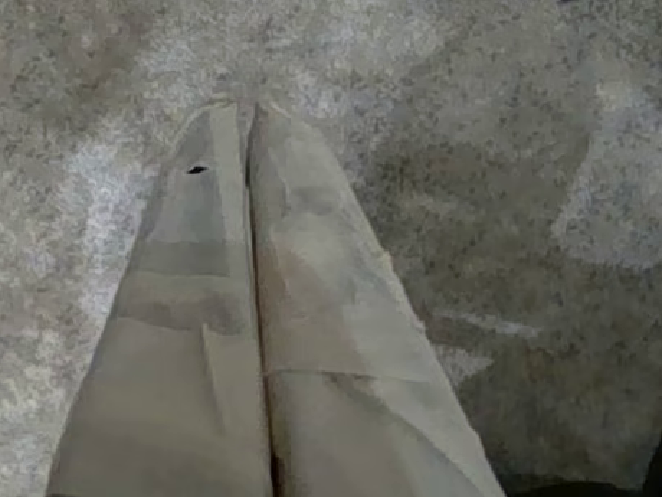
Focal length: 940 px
From the lens, pixel (576, 232) is about 0.533 m away.
The camera is separated from pixel (153, 77) by 0.470 m.
Pixel (520, 346) has a depth from the camera of 0.550 m.
